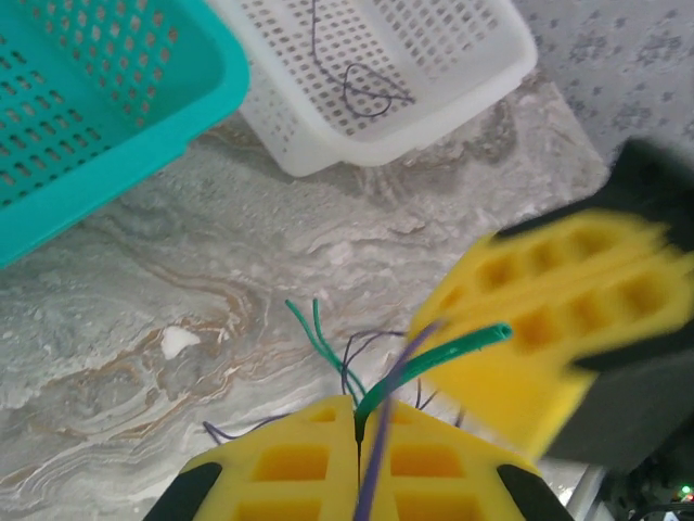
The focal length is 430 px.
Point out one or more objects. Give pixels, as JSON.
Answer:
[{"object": "green cable", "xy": [445, 358]}, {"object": "dark wire", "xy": [363, 92]}]

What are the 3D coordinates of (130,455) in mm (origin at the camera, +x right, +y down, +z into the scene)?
(-119, 104, 226)

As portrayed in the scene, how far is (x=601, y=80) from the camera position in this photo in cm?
60.0

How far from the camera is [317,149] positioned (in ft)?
0.876

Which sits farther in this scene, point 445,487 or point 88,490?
point 88,490

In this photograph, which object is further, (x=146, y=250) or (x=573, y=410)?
(x=146, y=250)

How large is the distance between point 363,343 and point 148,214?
0.172 meters

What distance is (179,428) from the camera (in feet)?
0.792

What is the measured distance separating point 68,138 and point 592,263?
0.286 metres

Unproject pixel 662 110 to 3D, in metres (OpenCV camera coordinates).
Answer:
(0.416, -0.203, 0.565)

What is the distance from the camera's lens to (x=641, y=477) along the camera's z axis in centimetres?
39.6

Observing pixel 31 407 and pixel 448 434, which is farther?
pixel 31 407

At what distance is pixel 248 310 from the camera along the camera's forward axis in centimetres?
28.1

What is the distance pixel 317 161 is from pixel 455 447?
9.60 inches

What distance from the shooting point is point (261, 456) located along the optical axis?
0.223 ft

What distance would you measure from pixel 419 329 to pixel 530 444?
35 millimetres

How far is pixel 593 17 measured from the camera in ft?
1.881

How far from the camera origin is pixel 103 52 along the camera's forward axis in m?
0.244
